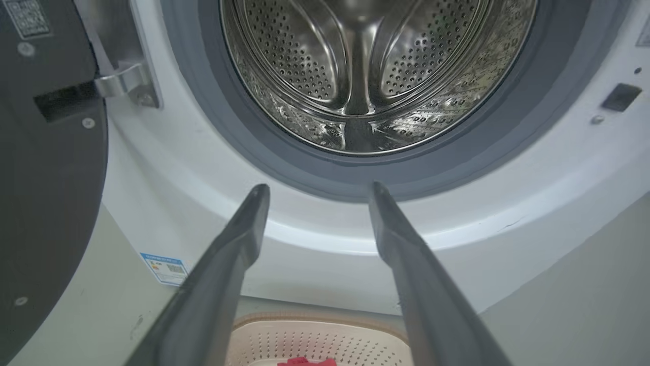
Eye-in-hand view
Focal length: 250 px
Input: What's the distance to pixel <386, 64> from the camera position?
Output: 568 millimeters
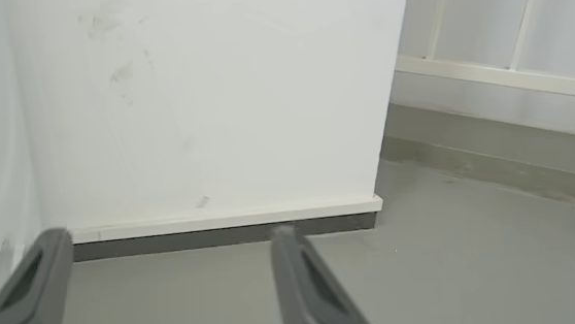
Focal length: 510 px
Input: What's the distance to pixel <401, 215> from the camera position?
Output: 1234 millimeters
